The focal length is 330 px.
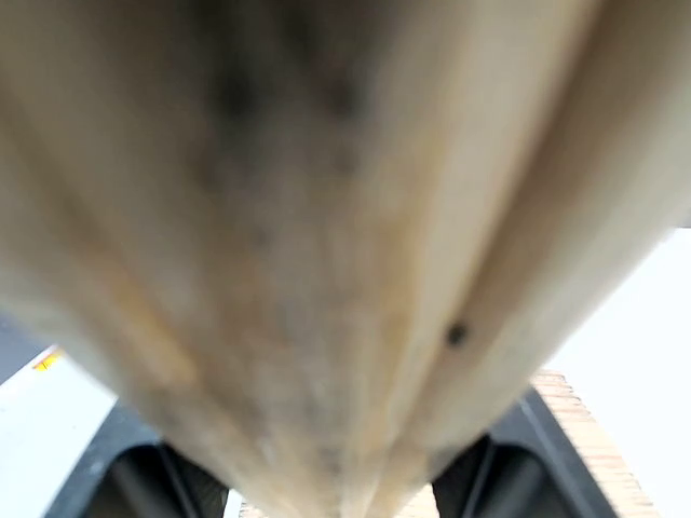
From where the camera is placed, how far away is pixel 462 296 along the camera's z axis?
0.046m

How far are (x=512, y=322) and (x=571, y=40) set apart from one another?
35 millimetres

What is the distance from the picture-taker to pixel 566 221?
4.2cm

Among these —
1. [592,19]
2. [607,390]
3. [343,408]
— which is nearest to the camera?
[592,19]

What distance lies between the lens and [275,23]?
3.3 centimetres

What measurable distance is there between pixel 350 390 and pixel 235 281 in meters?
0.025

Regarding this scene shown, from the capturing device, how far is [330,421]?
55 mm

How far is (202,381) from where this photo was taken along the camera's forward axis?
53 mm

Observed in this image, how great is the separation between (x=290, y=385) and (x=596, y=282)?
48 millimetres

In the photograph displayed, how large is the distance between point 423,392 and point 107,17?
0.063m

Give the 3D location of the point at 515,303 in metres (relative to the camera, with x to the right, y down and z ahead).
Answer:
(0.026, 0.004, 0.047)

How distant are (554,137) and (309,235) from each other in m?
0.032

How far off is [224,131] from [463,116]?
2.8cm

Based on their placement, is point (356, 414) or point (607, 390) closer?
point (356, 414)

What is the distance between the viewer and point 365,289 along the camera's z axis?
0.045m

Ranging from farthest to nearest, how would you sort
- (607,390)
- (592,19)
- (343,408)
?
(607,390)
(343,408)
(592,19)

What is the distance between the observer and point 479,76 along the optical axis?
0.036 meters

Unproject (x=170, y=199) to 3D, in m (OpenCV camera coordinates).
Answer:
(-0.021, -0.010, 0.041)

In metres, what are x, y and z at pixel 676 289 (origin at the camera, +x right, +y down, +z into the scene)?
(0.407, 0.015, 0.388)

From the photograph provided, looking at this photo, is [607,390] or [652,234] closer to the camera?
[652,234]

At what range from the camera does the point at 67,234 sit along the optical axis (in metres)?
0.043

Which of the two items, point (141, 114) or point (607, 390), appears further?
point (607, 390)

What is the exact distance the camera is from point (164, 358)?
5.1 cm
